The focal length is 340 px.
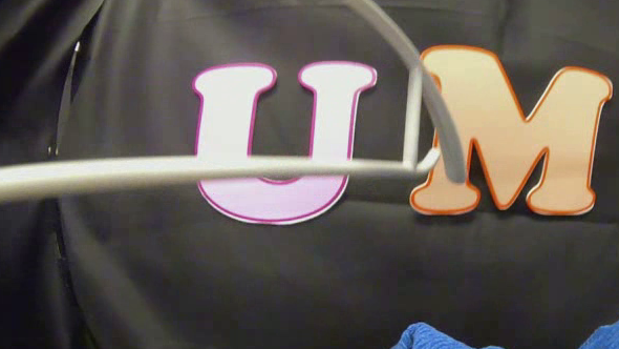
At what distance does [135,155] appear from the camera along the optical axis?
1.965 feet

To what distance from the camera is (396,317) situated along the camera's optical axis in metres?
0.512

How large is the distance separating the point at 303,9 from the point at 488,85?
0.349 m

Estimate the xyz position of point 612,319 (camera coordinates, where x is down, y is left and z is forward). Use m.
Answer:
(0.279, -0.517, 0.352)

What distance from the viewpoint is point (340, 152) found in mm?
527

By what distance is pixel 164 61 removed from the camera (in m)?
0.598

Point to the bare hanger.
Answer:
[290, 158]

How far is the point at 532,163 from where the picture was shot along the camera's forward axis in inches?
16.88

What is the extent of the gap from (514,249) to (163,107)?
69.8cm

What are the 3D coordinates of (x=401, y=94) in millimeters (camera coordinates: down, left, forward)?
(-146, -135, 499)

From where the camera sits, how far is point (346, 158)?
524mm

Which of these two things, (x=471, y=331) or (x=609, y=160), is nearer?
(x=609, y=160)

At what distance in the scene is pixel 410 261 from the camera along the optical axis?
0.500m

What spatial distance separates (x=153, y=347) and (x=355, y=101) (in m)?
0.699

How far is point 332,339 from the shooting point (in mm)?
536

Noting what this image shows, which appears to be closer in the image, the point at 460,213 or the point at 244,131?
the point at 460,213

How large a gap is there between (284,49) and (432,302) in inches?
21.86
